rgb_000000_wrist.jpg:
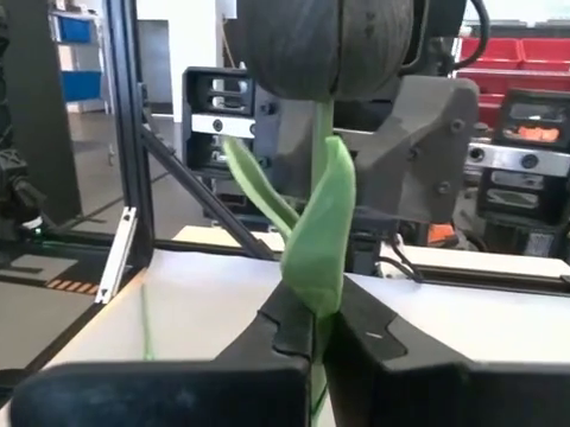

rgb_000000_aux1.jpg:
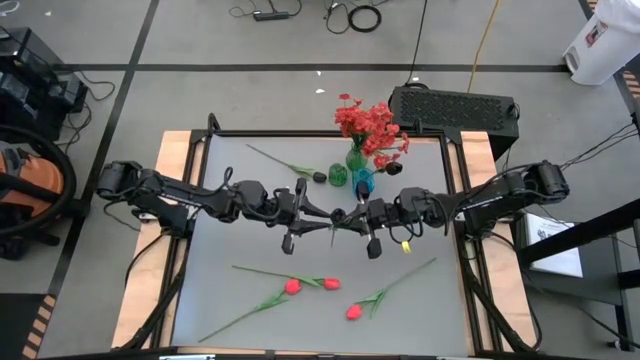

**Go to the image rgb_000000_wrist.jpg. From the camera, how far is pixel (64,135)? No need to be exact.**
272 cm

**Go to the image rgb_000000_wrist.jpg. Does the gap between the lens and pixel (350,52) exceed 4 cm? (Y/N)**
Y

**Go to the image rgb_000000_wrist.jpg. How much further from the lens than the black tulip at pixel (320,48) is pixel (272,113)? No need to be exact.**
8 cm

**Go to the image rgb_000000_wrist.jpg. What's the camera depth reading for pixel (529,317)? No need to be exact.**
54 cm

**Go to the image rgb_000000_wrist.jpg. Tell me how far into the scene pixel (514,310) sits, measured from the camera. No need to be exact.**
55 cm

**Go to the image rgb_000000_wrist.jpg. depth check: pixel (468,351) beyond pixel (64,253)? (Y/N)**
N

